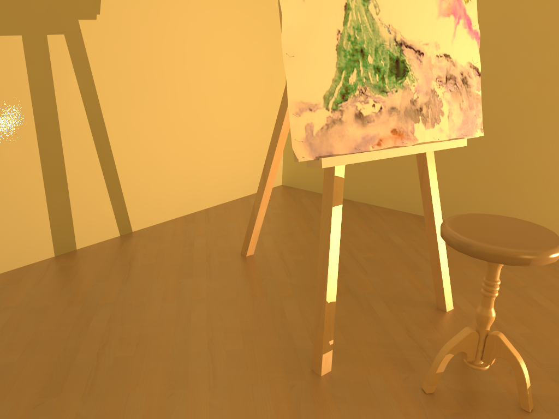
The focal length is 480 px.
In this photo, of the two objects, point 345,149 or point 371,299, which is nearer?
point 345,149

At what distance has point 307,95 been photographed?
1.44m

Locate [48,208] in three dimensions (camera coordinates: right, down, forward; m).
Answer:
(-1.16, 0.00, 2.42)

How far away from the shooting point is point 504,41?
283 cm

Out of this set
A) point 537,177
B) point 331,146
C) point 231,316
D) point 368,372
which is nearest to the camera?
point 331,146

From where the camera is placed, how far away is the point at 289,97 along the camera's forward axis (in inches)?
54.8

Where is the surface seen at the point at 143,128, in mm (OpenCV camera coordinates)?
(-782, -467, 2791)

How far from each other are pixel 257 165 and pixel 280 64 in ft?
2.57

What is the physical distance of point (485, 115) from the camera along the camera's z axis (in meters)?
2.98

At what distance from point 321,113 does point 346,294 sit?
1022 mm

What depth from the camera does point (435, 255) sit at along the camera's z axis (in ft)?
6.67

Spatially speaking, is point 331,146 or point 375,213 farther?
point 375,213

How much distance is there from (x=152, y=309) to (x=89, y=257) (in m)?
0.68

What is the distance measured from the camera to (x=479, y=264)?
8.50 feet

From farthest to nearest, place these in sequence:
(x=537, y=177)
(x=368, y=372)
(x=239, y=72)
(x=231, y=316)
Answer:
1. (x=239, y=72)
2. (x=537, y=177)
3. (x=231, y=316)
4. (x=368, y=372)

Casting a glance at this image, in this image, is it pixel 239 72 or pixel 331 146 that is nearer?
pixel 331 146

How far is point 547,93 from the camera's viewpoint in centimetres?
276

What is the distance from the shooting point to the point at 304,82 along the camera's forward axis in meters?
1.43

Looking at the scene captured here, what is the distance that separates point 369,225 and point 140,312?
5.46 ft

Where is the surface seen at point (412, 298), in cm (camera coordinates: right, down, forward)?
(60, 41, 220)

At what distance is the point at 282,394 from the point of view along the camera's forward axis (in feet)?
5.07

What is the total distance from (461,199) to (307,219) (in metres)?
1.02

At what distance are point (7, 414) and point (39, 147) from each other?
132 cm
